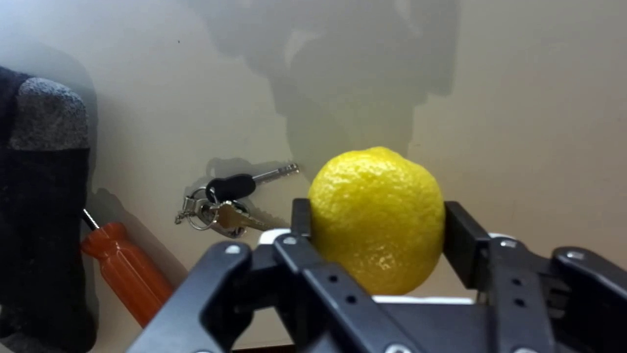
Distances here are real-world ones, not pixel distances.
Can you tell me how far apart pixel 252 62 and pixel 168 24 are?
6.0cm

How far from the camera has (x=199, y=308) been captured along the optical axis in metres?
0.09

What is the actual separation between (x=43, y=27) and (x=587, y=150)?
13.62 inches

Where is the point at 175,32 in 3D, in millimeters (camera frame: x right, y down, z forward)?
(-88, -92, 226)

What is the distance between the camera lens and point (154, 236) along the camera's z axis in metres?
0.26

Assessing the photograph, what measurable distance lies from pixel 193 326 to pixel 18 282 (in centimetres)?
23.8

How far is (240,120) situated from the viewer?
0.23 metres

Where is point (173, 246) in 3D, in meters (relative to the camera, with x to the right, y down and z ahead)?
(-0.101, 0.048, 0.255)

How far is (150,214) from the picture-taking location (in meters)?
0.25

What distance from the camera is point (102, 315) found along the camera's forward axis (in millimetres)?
281

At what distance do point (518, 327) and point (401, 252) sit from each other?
0.228 ft

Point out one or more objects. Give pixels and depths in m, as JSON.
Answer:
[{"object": "red-handled screwdriver", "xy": [130, 271], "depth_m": 0.237}, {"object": "yellow lemon", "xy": [377, 245], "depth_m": 0.146}, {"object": "dark sock", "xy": [44, 221], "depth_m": 0.231}]

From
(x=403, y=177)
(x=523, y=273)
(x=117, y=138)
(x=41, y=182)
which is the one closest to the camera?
(x=523, y=273)

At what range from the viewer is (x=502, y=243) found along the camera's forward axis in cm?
12.3

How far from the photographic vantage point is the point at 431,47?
0.20m

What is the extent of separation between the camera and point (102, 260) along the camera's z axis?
9.44 inches

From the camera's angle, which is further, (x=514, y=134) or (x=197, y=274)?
(x=514, y=134)

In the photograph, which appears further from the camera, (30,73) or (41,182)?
(30,73)
